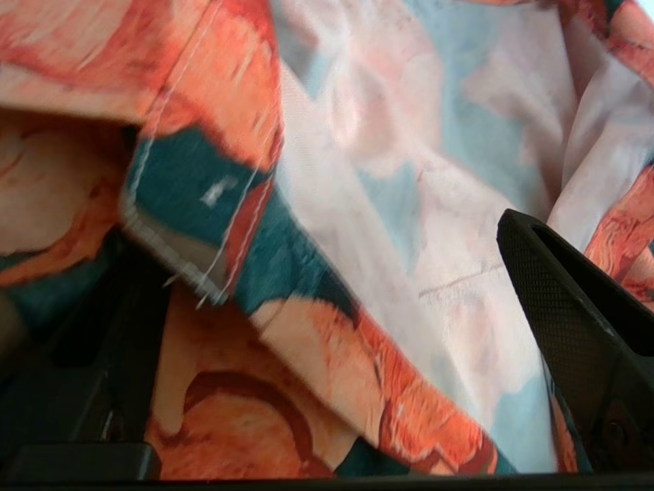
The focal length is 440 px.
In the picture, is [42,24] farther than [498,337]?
No

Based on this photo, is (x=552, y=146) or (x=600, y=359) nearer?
(x=600, y=359)

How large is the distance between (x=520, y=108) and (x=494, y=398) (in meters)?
0.130

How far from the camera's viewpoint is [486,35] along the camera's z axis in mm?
212

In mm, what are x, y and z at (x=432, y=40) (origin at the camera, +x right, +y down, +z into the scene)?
(46, -91, 200)

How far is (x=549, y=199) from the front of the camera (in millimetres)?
215

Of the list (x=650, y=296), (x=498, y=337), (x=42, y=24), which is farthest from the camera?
(x=650, y=296)

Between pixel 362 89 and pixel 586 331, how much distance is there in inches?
4.74

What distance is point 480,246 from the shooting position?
18.9 centimetres

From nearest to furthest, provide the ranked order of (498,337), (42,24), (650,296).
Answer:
(42,24) → (498,337) → (650,296)

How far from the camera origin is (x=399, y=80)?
188 millimetres

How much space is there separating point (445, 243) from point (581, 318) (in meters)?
0.088

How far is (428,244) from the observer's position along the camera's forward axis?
0.577 ft

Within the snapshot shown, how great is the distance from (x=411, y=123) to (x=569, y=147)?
79 mm

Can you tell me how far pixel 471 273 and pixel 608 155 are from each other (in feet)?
0.261

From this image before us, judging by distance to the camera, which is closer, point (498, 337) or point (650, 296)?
point (498, 337)

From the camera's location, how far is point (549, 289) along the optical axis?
105 mm

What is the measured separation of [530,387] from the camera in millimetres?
186

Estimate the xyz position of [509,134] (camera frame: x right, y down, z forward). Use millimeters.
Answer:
(84, -52, 211)

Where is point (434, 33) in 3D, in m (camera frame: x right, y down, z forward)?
(0.048, -0.095, 0.201)

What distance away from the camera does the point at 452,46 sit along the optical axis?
0.205 meters

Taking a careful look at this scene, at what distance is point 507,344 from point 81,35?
177 millimetres

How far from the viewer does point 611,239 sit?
19.6 centimetres
